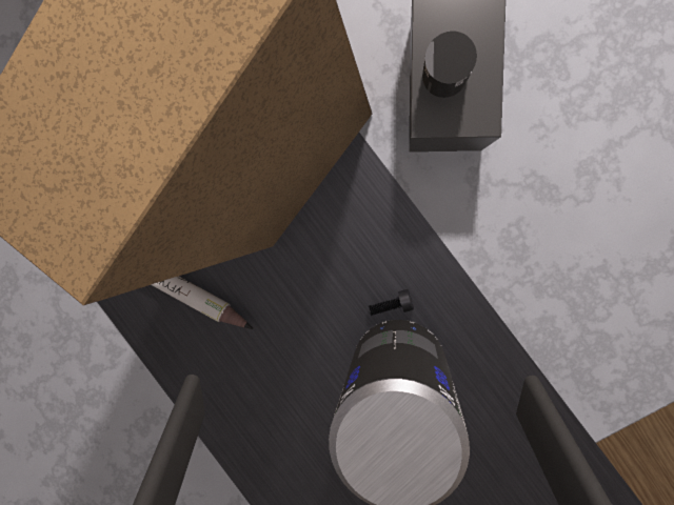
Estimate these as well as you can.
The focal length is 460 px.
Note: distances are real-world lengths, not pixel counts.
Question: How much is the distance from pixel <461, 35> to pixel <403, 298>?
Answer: 165 mm.

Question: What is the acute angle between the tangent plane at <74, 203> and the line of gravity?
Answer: 90°.

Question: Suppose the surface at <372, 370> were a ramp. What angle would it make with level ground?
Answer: 90°.

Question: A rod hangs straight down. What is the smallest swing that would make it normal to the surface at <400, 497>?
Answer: 0°.

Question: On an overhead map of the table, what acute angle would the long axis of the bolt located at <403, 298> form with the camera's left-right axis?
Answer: 17°.

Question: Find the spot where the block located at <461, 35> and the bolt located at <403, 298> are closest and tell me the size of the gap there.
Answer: 95 mm.

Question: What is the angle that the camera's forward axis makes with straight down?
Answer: 10°.

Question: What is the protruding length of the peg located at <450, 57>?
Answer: 29 mm.

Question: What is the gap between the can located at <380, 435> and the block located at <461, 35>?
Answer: 117 mm.

